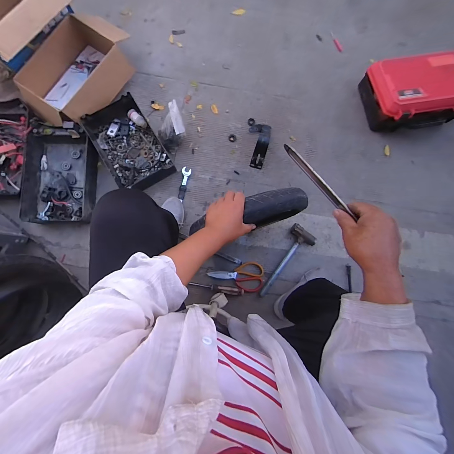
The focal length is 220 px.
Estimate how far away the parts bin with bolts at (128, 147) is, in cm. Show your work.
Opposite edges: (104, 107), (152, 185)
Physical size parallel to the image plane: about 34.4 cm
Size in the image = sqrt((152 - 104)^2 + (185 - 107)^2) = 92 px
Distance from the camera = focal length * physical size / size in the image = 220 * 34.4 / 92 = 82.3 cm
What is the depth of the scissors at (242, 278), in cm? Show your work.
Opposite edges: (211, 277), (259, 264)
Physical size parallel to the image plane: about 18.5 cm
Size in the image = sqrt((259 - 211)^2 + (277 - 264)^2) = 50 px
Distance from the camera = focal length * physical size / size in the image = 220 * 18.5 / 50 = 81.4 cm
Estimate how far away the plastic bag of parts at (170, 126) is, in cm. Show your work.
Opposite edges: (174, 99), (172, 153)
Physical size parallel to the image plane: about 20.0 cm
Size in the image = sqrt((174 - 172)^2 + (153 - 99)^2) = 54 px
Distance from the camera = focal length * physical size / size in the image = 220 * 20.0 / 54 = 81.5 cm
